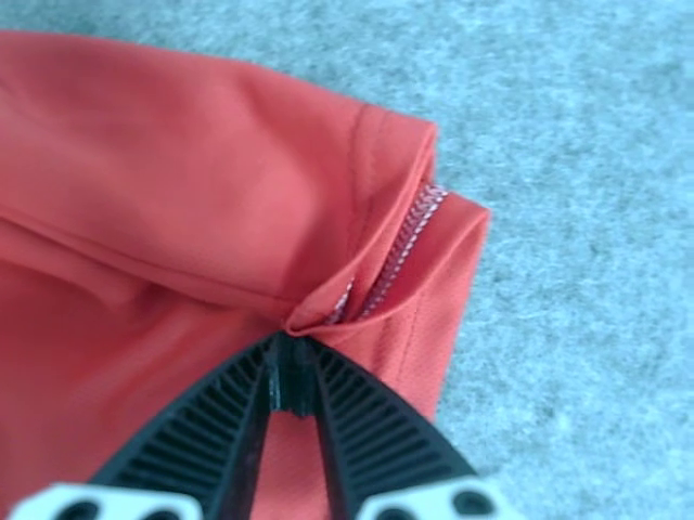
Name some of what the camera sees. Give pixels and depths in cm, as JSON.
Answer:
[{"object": "red shirt", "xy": [164, 183], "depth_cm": 12.7}]

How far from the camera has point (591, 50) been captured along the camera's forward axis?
142 millimetres

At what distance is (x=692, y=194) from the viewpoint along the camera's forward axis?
0.14 m

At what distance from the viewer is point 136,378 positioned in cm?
12.7

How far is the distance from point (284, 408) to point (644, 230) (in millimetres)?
109

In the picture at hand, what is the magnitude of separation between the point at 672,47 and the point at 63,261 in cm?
17.8

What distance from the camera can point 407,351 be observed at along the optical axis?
123 mm

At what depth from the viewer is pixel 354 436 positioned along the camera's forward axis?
0.301 ft

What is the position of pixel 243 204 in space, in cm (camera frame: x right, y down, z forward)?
(-2.5, -1.3, 12.6)

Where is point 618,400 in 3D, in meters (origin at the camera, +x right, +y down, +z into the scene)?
(0.075, 0.040, 0.134)

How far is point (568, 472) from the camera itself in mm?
133

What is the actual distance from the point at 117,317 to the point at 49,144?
0.05 metres

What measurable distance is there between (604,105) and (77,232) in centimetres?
14.7

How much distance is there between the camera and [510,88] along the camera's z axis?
0.468ft

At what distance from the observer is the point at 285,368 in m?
0.12
